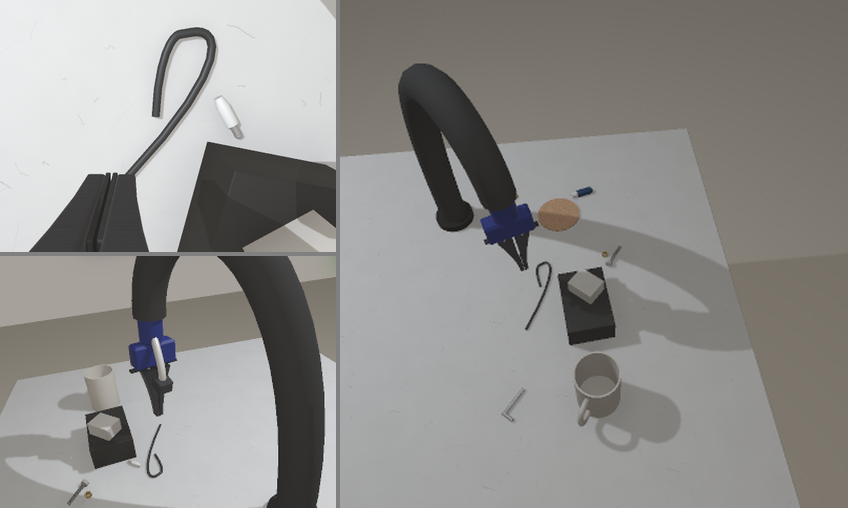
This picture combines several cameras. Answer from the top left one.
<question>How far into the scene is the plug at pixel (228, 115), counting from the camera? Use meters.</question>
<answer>0.197</answer>
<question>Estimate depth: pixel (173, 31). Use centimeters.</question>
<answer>18.8</answer>
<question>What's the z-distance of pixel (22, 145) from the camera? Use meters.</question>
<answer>0.191</answer>
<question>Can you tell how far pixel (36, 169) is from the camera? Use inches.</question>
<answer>7.7</answer>
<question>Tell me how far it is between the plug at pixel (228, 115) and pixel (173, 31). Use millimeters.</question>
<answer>68</answer>
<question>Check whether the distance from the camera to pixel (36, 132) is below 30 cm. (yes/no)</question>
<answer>yes</answer>
